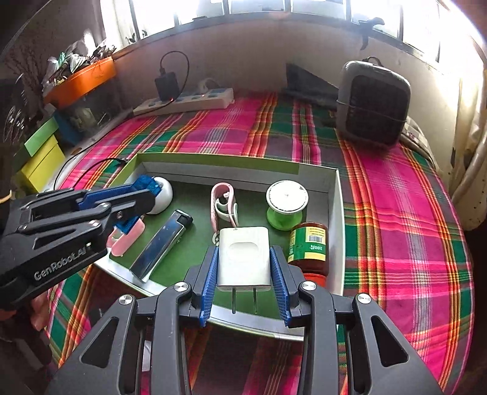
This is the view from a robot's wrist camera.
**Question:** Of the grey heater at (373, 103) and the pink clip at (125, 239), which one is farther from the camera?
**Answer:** grey heater

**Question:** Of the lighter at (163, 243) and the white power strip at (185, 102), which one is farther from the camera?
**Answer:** white power strip

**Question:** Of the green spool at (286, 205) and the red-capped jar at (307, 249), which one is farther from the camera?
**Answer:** green spool

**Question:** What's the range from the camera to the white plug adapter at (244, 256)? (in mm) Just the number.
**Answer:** 110

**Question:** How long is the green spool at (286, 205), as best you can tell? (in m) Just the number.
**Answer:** 0.044

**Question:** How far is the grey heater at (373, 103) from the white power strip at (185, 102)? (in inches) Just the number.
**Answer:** 14.1

